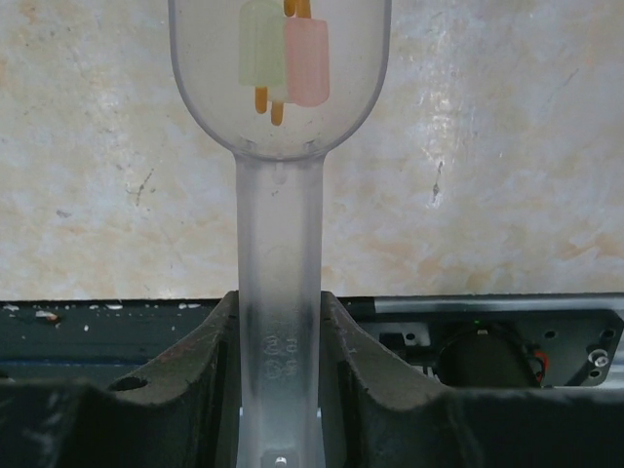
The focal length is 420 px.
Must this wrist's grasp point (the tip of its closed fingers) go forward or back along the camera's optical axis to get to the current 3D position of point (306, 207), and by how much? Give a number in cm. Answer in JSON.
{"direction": "back", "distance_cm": 3.1}

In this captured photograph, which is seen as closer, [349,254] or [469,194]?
[469,194]

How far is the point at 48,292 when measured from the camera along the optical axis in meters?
0.335

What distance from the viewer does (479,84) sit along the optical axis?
0.243 m

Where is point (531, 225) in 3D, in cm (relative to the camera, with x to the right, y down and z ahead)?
(14.6, -0.5, 28.5)

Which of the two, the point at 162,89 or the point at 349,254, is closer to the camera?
the point at 162,89

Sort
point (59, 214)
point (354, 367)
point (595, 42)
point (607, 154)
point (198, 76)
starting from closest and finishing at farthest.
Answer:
1. point (354, 367)
2. point (198, 76)
3. point (595, 42)
4. point (607, 154)
5. point (59, 214)

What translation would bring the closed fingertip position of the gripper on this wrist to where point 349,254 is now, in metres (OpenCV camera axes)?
(0.036, -0.007, 0.154)

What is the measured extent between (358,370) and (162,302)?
0.944 feet

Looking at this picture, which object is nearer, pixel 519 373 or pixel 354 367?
pixel 354 367

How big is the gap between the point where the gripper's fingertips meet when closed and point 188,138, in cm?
16.0

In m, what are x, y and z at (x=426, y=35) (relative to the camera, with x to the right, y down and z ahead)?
(0.062, -0.108, 0.232)

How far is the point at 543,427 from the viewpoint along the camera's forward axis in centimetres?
3.3

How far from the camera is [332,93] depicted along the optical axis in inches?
3.98

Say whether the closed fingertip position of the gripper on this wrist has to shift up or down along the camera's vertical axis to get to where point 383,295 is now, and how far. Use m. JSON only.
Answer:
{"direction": "down", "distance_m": 0.025}

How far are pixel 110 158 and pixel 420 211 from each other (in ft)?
0.688

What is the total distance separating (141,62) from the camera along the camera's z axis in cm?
24.5

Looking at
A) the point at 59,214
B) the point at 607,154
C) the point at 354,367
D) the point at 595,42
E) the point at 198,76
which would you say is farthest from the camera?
the point at 59,214

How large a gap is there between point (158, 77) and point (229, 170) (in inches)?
2.75

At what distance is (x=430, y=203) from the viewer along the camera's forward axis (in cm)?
28.1

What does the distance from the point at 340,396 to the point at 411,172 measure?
21.6 cm

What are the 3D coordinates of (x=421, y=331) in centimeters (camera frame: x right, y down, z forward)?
(8.3, 7.5, 32.5)

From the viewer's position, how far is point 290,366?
12.5 centimetres

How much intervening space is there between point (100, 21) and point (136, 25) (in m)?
0.021

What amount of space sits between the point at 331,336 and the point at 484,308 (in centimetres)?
25.4

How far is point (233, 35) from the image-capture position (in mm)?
97

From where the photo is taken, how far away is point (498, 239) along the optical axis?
29.1 cm
